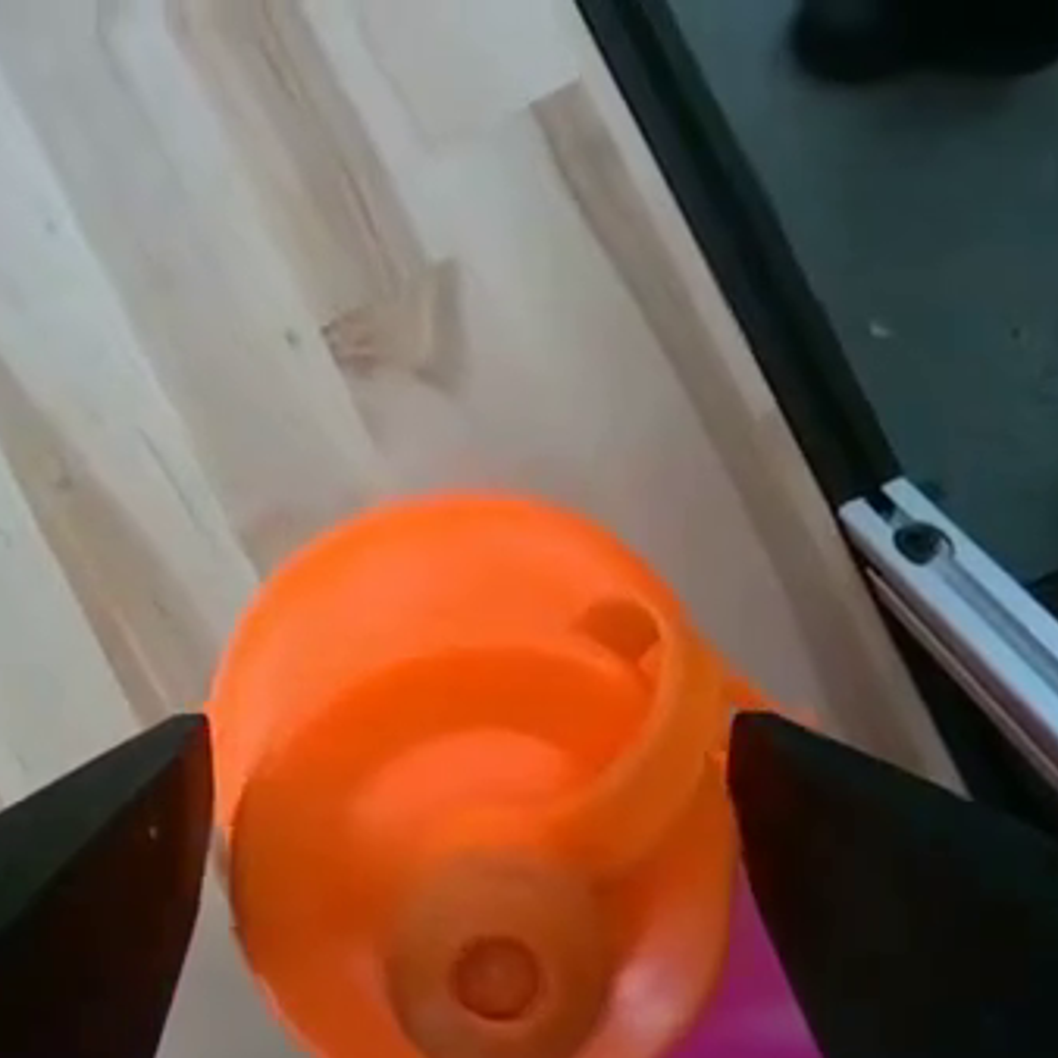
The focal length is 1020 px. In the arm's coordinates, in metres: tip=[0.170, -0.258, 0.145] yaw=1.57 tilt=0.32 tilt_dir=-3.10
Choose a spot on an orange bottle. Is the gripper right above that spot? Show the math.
Orange bottle: at (480, 699)
Spot straight below the gripper: (481, 749)
Error right in the picture ≈ -0.001 m
Error up in the picture ≈ 0.008 m
Picture right, in the arm's axes = (cos(yaw), sin(yaw)) = (cos(1.57), sin(1.57)) = (0.001, 1.000)
Picture up, in the arm's axes = (-sin(yaw), cos(yaw)) = (-1.000, 0.001)
Move = error right · picture right + error up · picture up = -0.001 · (0.001, 1.000) + 0.008 · (-1.000, 0.001) = (-0.008, -0.001) m
Goal = tip + move = (0.170, -0.258) + (-0.008, -0.001) = (0.162, -0.259) m
Distance to move = √((-0.008)² + (-0.001)²) = 0.008 m
Lined up (within 0.02 m)? 0.008 < 0.02, so yes
